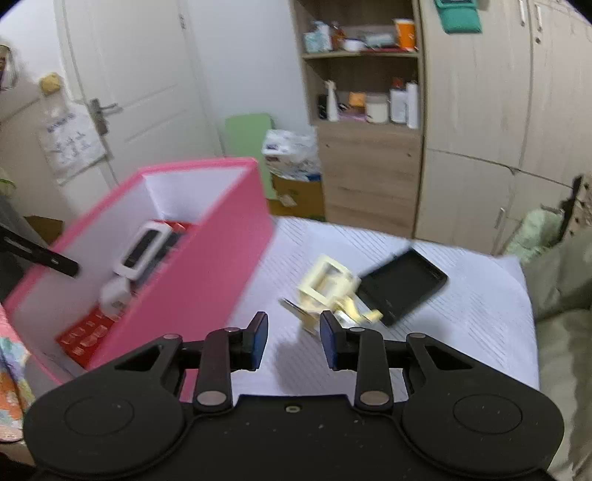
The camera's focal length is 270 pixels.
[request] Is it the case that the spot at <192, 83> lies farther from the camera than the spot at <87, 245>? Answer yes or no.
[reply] yes
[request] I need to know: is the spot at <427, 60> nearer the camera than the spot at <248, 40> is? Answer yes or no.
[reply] yes
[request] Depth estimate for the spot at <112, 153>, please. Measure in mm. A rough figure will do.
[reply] 1118 millimeters
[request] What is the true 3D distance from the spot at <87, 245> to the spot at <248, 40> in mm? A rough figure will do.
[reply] 1513 millimeters
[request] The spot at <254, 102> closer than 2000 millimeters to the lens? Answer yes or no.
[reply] yes
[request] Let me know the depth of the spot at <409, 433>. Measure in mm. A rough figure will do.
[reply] 43 millimeters
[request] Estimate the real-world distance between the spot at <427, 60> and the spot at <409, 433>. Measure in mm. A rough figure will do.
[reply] 1017 millimeters
